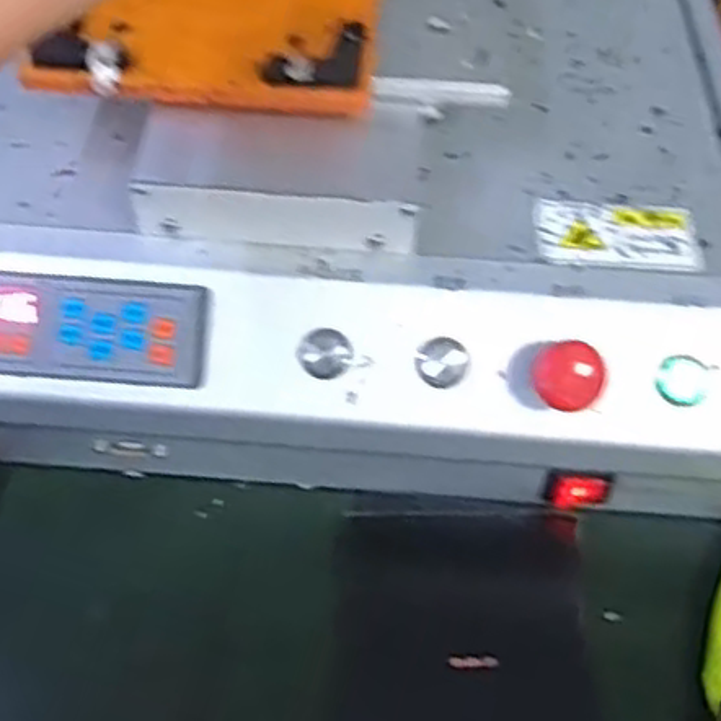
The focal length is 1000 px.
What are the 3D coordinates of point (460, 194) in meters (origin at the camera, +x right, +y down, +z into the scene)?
(0.046, -0.076, 0.453)

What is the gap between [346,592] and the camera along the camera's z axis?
45.8 cm

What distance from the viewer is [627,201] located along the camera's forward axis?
0.462 meters

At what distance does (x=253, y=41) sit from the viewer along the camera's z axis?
448 mm

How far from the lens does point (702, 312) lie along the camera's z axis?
41.5 cm

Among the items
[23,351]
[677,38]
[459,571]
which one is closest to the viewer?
[23,351]

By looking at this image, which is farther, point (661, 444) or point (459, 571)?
point (459, 571)

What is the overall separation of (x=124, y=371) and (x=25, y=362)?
0.141 ft

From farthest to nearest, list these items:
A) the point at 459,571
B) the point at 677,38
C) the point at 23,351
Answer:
the point at 677,38 > the point at 459,571 > the point at 23,351

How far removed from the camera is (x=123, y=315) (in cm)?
42.2

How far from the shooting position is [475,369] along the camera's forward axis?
0.425m

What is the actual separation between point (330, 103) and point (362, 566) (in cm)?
20.9

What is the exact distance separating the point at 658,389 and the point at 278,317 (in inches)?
6.35

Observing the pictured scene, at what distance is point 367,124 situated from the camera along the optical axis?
43.1 centimetres

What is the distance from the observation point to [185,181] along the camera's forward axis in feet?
1.356

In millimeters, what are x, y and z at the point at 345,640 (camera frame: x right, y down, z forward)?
(-7, 120, 443)

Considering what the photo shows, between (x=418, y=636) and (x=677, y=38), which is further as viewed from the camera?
(x=677, y=38)

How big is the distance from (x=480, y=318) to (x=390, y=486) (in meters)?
0.109

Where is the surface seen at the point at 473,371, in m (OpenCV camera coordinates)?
(0.048, 0.004, 0.425)

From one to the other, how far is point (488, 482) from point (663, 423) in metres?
0.092

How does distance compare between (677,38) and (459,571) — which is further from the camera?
(677,38)

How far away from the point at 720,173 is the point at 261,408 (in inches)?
9.68

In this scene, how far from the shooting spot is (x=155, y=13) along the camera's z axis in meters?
0.448
